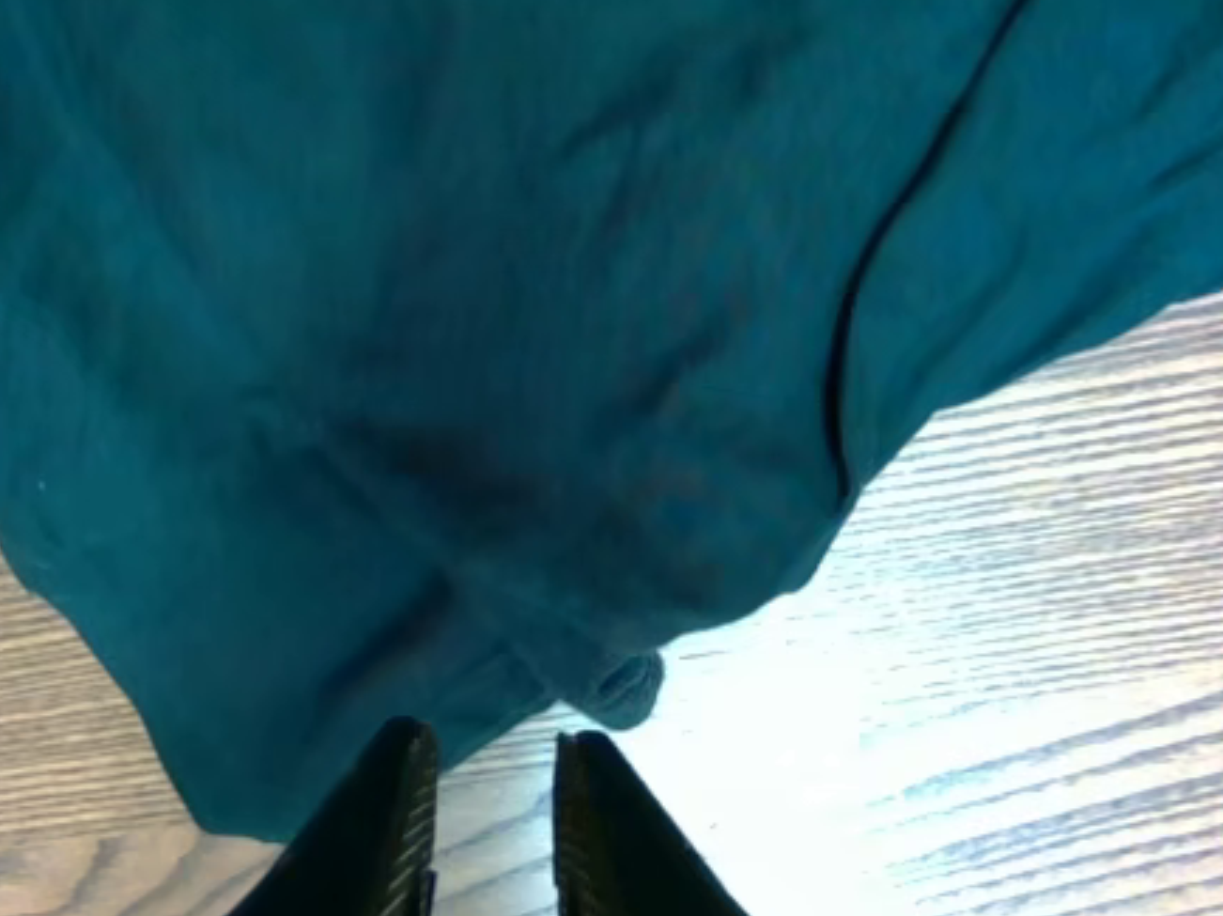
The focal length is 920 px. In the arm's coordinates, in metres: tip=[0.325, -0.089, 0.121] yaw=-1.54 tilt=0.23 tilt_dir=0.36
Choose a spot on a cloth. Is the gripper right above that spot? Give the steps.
Cloth: pixel (463, 255)
Going straight down, the gripper lands at: (539, 459)
Offset right in the picture ≈ -0.019 m
Offset up in the picture ≈ 0.048 m
Picture right, in the arm's axes = (cos(yaw), sin(yaw)) = (cos(-1.54), sin(-1.54)) = (0.031, -1.000)
Picture up, in the arm's axes = (-sin(yaw), cos(yaw)) = (1.000, 0.031)
Move = offset right * picture right + offset up * picture up = -0.019 * (0.031, -1.000) + 0.048 * (1.000, 0.031) = (0.047, 0.020) m
Target = tip + move = (0.325, -0.089) + (0.047, 0.020) = (0.372, -0.069) m
Distance to move = sqrt(0.047^2 + 0.020^2) = 0.051 m
Lined up (within 0.02 m)? 0.051 >= 0.02, so no
